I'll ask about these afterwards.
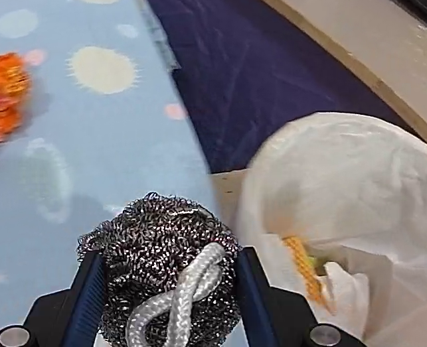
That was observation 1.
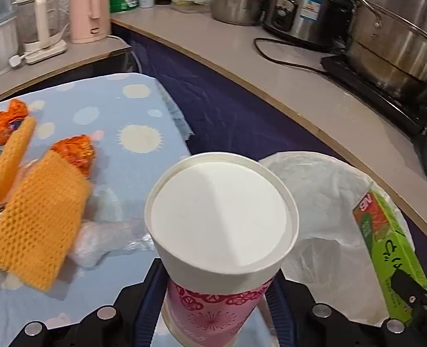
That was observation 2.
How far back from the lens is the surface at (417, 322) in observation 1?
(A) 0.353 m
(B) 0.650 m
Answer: (A) 0.353 m
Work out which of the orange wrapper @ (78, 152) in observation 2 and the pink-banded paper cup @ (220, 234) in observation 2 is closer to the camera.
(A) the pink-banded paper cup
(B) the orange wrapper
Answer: (A) the pink-banded paper cup
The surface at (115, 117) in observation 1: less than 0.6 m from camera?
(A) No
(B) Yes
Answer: (B) Yes
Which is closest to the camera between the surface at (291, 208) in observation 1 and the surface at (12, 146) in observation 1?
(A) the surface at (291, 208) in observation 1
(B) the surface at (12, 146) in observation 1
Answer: (B) the surface at (12, 146) in observation 1
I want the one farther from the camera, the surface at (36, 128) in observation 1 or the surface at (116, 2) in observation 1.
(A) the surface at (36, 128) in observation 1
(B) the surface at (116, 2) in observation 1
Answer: (B) the surface at (116, 2) in observation 1
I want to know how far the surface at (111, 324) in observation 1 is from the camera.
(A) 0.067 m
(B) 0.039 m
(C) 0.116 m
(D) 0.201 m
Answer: (C) 0.116 m
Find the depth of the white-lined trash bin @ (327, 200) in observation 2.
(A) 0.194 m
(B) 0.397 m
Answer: (B) 0.397 m
